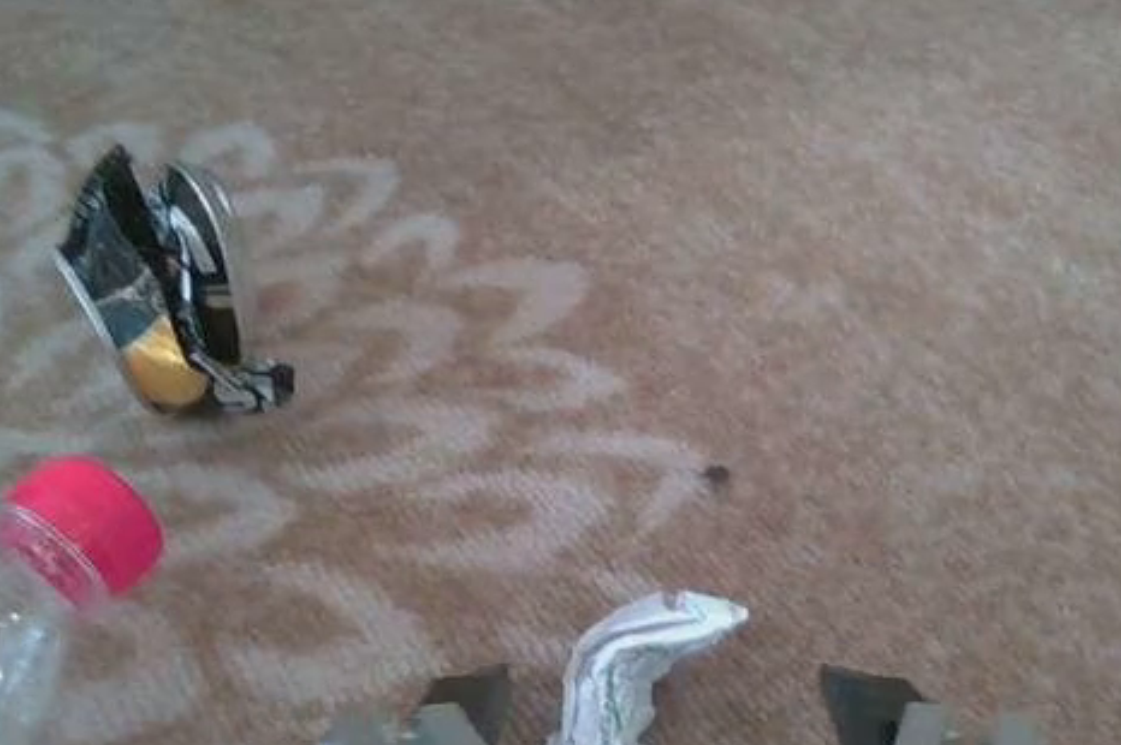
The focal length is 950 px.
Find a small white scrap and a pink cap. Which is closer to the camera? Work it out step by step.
Small white scrap: at (645, 638), depth: about 22.1 cm
Pink cap: at (73, 493), depth: about 19.5 cm
Comparison: 19.5 < 22.1
Closer: pink cap
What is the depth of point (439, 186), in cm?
36.9
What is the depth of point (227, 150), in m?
0.370
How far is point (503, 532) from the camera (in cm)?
25.6
